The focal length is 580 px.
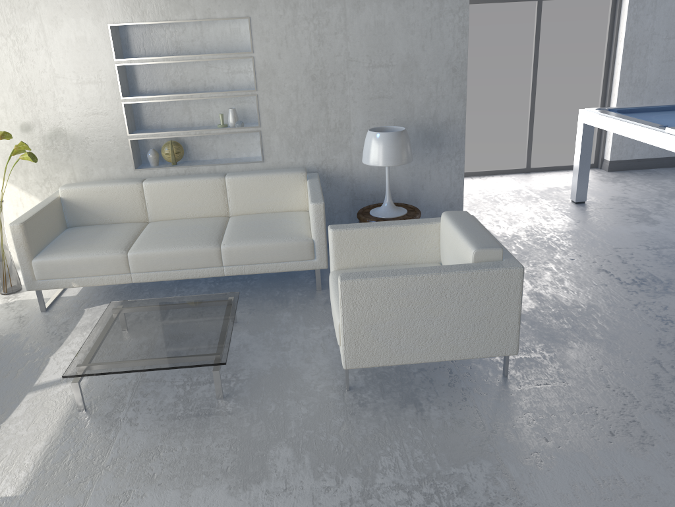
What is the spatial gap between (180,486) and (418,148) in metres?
2.94

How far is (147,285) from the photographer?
13.1ft

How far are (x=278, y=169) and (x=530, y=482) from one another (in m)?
2.75

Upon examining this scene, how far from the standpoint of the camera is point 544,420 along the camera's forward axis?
246 cm

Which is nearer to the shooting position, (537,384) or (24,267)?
(537,384)

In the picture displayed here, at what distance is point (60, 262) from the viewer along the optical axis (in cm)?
355

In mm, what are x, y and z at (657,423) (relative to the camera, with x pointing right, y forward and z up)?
(1318, 2407, -699)

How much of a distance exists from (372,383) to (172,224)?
6.46 ft

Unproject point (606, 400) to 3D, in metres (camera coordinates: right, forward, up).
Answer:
(1.18, 2.57, -0.64)

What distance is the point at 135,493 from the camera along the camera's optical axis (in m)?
2.18

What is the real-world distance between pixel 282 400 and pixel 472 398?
86 centimetres

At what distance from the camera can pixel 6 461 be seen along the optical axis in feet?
7.84

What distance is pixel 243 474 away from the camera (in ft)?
7.37

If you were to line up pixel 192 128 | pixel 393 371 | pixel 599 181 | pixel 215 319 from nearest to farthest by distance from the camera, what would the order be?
pixel 393 371
pixel 215 319
pixel 192 128
pixel 599 181

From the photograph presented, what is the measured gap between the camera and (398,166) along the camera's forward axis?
172 inches

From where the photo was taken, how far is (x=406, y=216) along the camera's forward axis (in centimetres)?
401

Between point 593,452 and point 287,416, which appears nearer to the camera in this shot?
point 593,452

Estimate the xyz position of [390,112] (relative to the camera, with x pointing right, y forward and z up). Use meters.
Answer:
(0.38, 4.21, 1.01)

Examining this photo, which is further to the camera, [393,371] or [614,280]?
[614,280]

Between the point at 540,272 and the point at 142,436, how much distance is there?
8.70 feet

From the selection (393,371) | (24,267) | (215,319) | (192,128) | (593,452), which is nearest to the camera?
(593,452)

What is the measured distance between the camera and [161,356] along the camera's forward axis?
8.98 feet

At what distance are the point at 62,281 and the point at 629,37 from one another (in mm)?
5545
